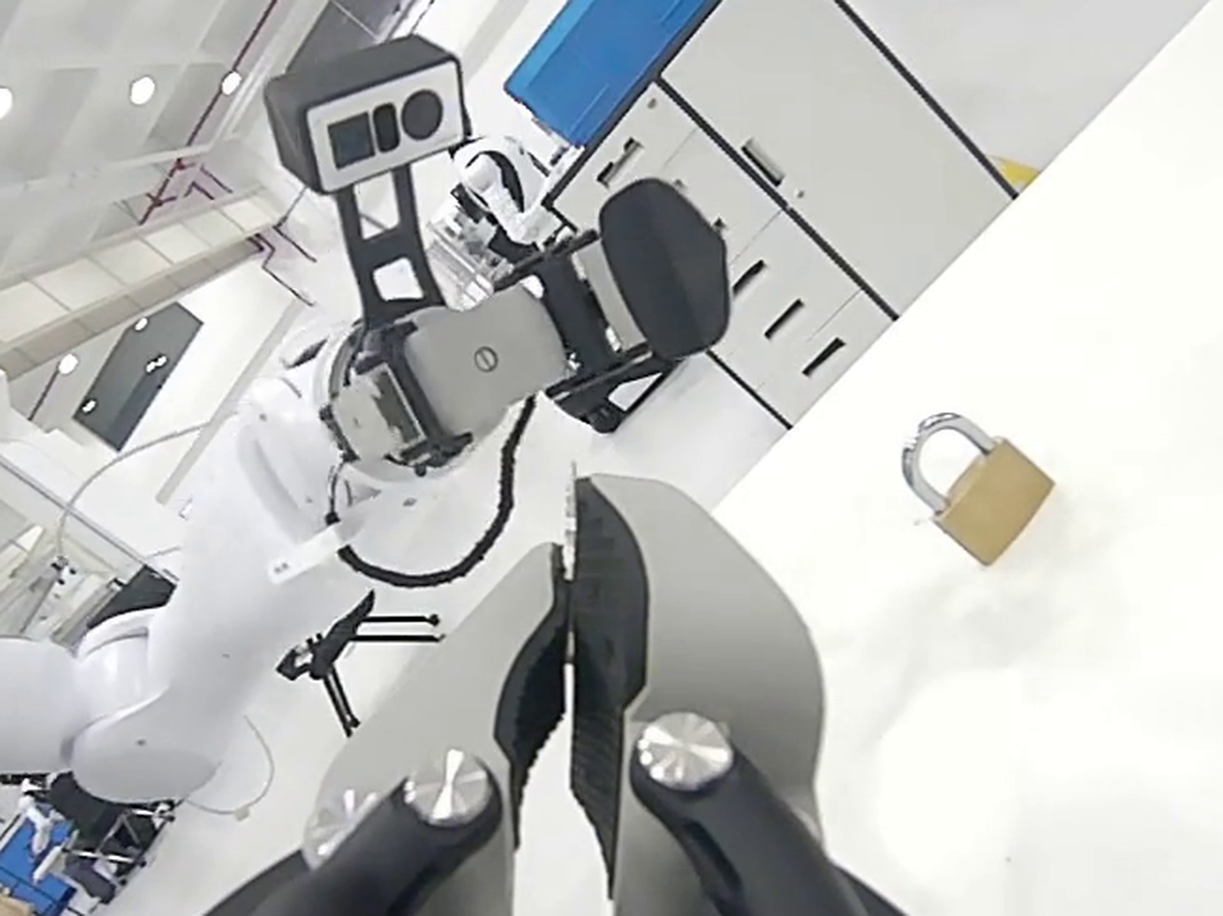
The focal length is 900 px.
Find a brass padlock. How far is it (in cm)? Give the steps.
Pixel: (999, 492)
Opposite edges: (935, 520), (1001, 442)
Span in pixels = sqrt((1001 - 935)^2 + (520 - 442)^2) = 102 px
Physical span: about 4.1 cm
Distance = focal length * physical span / span in pixels = 900 * 4.1 / 102 = 36.2 cm
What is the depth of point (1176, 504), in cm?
31.3
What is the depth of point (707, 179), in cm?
222.7
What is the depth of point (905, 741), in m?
0.358
